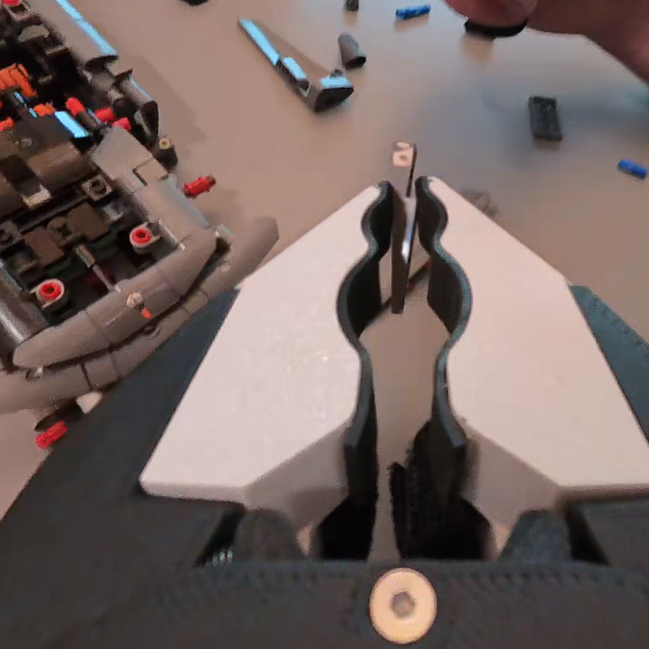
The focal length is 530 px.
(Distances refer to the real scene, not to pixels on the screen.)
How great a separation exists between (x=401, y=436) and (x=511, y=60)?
0.24 meters

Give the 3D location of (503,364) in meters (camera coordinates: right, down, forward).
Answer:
(0.027, 0.006, 0.078)

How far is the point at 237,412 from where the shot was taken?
0.08 meters

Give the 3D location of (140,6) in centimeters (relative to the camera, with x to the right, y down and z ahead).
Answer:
(-10.4, -18.5, 30.0)

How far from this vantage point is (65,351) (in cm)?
17.5

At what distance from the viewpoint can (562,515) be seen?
62 mm

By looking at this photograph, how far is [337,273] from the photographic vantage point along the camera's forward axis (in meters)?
0.10

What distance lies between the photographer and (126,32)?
0.29 metres

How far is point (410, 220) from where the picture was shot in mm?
139

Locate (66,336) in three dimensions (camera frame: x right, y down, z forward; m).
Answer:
(-0.075, 0.001, 0.176)

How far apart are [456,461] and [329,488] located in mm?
18

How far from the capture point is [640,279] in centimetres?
23.3

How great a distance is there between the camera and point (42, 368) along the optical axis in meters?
0.18

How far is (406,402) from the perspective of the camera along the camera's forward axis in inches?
8.24
